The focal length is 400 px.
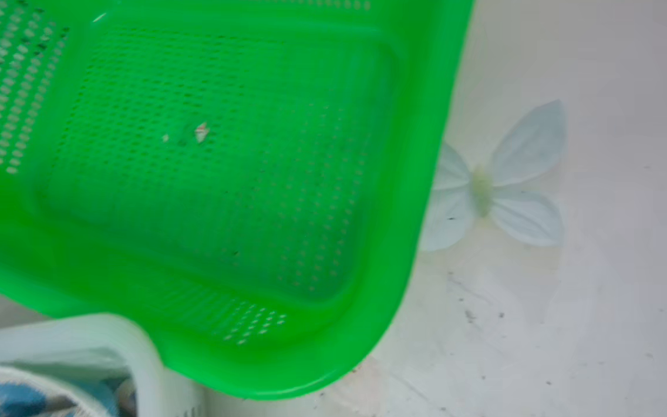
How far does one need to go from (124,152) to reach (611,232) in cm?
35.2

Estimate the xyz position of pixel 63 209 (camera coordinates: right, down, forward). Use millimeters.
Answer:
(-236, 1, 327)

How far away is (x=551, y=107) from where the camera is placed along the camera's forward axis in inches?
10.28

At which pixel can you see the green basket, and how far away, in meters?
(178,127), 0.320 meters

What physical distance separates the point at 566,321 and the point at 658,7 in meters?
0.190

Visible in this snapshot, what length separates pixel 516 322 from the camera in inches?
9.25

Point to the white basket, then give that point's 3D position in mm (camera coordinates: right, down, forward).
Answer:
(157, 402), at (-78, 80, 166)

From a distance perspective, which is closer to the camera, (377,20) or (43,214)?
(377,20)

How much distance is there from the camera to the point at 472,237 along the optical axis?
25.2 centimetres

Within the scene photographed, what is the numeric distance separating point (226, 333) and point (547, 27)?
10.59 inches

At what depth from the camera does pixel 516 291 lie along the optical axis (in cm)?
23.9

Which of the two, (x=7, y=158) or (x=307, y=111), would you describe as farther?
(x=7, y=158)

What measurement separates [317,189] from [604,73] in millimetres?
191

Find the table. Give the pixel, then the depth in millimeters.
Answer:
(635,329), 223 millimeters

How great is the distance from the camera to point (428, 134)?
176mm

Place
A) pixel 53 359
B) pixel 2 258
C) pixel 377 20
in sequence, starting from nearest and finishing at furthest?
pixel 53 359 → pixel 2 258 → pixel 377 20

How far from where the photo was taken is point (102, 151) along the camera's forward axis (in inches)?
13.02

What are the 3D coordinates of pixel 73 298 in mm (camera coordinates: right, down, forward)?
(-136, 44, 195)

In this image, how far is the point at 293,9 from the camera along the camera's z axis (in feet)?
1.003

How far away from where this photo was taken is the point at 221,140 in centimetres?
30.9
